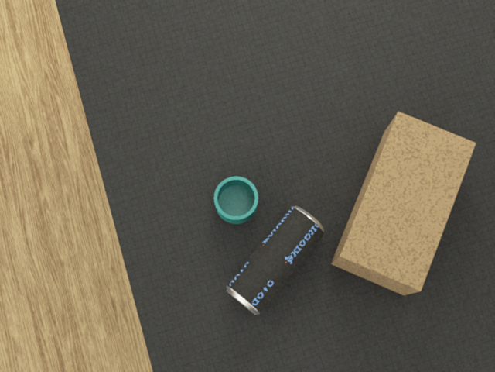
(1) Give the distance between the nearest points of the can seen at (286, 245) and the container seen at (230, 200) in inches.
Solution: 1.3
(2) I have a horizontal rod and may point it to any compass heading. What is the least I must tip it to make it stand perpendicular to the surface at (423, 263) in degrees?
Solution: 90
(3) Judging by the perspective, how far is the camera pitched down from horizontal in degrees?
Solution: 77
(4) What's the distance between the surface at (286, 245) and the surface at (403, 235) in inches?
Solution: 5.4
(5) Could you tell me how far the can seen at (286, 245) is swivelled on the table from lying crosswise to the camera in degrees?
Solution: 51
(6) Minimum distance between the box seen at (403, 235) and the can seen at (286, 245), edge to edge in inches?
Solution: 0.9
